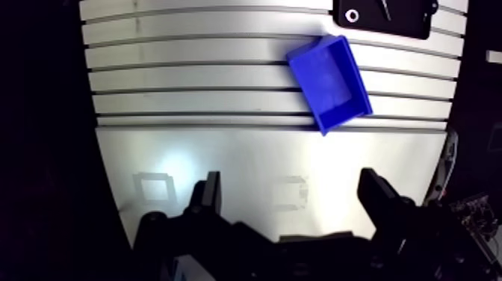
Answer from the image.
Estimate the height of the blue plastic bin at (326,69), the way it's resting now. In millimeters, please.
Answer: about 73 millimeters
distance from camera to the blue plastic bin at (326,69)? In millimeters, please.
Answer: about 505 millimeters
